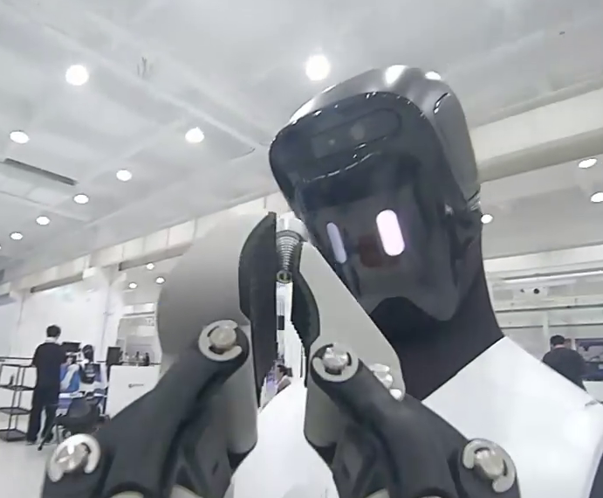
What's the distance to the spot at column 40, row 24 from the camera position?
3385 mm or so.
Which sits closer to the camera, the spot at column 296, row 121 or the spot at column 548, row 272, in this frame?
It looks like the spot at column 296, row 121 is nearer.
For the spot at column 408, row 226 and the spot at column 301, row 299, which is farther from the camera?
It would be the spot at column 408, row 226.
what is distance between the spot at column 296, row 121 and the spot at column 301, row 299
About 252 mm apart.
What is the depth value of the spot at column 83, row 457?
Around 70 mm.
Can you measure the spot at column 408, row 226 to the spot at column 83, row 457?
Looks like 296 mm.
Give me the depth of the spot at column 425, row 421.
It's 81 mm away.
